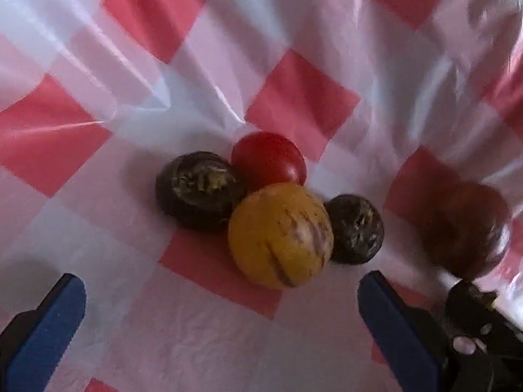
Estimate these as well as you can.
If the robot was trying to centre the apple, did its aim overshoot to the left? yes
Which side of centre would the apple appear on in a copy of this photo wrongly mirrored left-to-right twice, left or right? right
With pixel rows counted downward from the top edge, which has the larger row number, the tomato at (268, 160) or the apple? the apple
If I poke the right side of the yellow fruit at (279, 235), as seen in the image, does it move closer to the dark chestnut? yes
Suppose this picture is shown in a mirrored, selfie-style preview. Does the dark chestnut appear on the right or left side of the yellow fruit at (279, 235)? right
